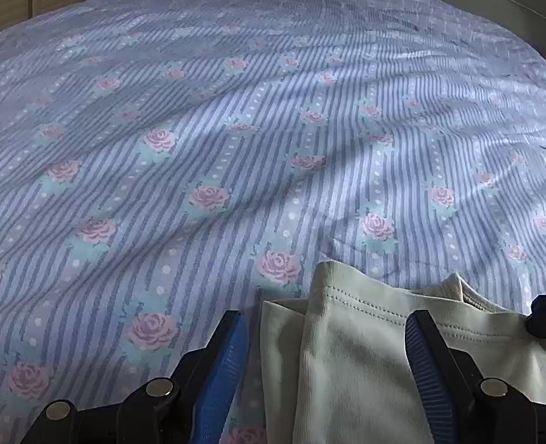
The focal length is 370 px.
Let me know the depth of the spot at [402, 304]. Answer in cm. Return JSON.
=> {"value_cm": 17}
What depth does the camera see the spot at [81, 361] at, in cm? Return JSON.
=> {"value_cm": 13}
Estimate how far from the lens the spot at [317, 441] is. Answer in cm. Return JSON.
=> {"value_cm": 12}
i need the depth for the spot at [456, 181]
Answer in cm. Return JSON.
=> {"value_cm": 26}
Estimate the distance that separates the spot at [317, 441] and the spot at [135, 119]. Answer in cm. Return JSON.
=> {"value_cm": 25}
